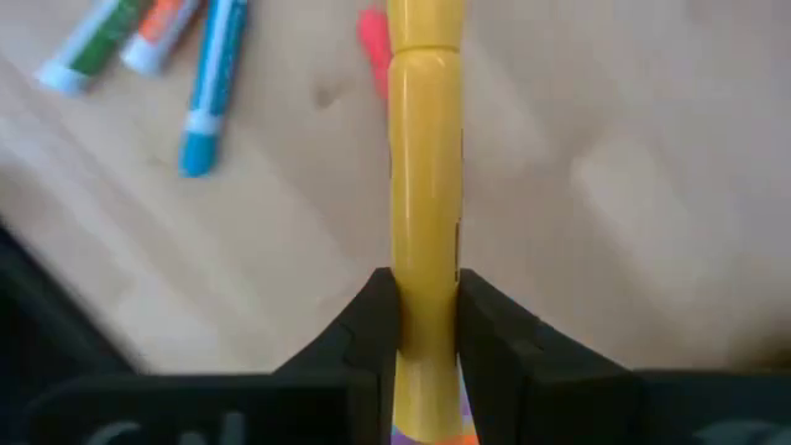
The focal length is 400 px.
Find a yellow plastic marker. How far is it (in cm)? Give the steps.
Pixel: (429, 166)
Edge pixels: (392, 221), (459, 221)
Size in pixels = 459 − 392 = 67 px
Real size ≈ 1.6 cm
Depth = focal length × real size ÷ size in pixels = 400 × 1.6 ÷ 67 = 9.6 cm
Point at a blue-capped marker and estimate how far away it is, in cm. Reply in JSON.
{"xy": [213, 92], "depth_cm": 23.2}
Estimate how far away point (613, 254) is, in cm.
24.0
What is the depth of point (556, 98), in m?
0.222
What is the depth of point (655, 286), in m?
0.243
